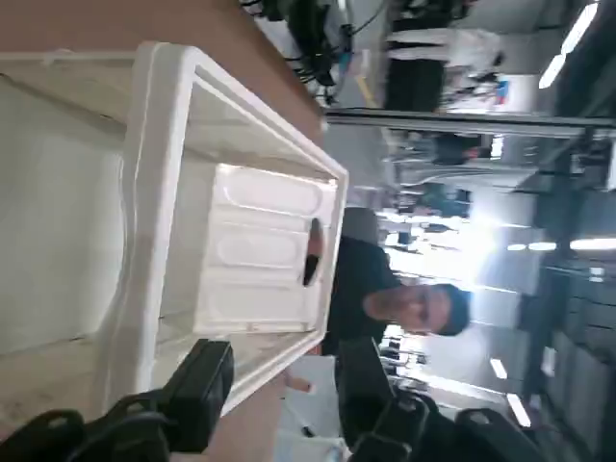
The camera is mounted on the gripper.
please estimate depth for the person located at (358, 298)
1.42 m
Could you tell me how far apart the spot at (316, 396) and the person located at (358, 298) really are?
2.38 m
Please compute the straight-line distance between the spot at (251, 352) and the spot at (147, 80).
0.35 m
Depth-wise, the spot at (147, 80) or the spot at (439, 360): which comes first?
the spot at (147, 80)
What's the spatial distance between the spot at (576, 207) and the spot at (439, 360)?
3.23 m
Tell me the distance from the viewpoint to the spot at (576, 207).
5.49 m
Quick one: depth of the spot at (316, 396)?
3.43 m
